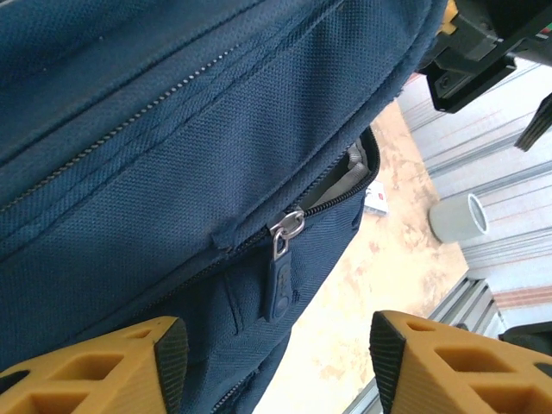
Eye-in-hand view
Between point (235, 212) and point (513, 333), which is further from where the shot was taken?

I think point (513, 333).

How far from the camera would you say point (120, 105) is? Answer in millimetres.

It's roughly 76 mm from the lens.

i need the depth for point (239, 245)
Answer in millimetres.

108 mm or so.

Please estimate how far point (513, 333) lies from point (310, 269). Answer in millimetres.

About 407 mm apart.

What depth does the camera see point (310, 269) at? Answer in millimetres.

Its depth is about 139 mm.

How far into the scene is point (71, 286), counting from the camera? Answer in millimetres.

It's 85 mm away.

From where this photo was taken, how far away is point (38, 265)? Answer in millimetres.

It's 79 mm away.

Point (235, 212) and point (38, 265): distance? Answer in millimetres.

About 51 mm.

